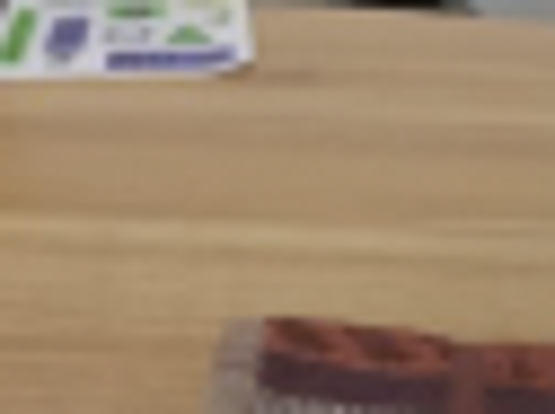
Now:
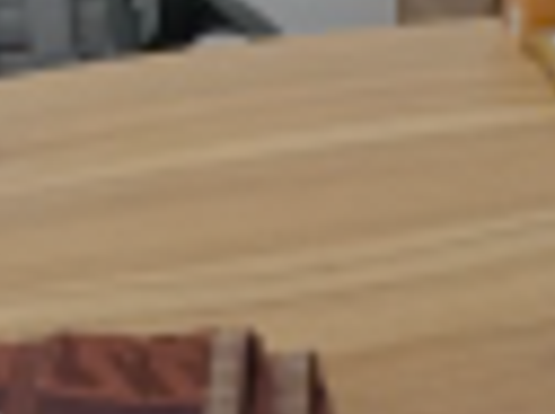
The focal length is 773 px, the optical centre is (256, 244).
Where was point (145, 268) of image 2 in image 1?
[537, 216]
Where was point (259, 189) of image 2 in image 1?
out of view
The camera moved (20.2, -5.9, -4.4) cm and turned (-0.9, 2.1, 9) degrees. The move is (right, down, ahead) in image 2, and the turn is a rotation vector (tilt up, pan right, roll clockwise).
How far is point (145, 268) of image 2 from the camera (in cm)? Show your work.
Same point in image 1: (537, 216)
Lens distortion: too large to triangulate
Depth by eye ≈ 45.7 cm
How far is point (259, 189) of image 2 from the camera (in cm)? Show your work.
Same point in image 1: out of view, so can't triangulate
Depth by eye ≈ 51.2 cm
